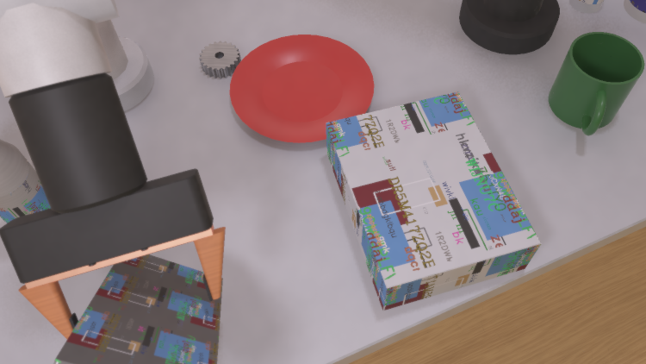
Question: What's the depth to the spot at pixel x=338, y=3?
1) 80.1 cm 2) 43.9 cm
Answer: 1

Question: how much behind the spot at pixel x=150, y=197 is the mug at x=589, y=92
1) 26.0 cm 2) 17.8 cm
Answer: 1

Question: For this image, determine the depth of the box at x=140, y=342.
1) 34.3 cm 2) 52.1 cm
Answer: 1

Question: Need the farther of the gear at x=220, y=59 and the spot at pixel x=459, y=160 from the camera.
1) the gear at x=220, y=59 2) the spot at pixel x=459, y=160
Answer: 1

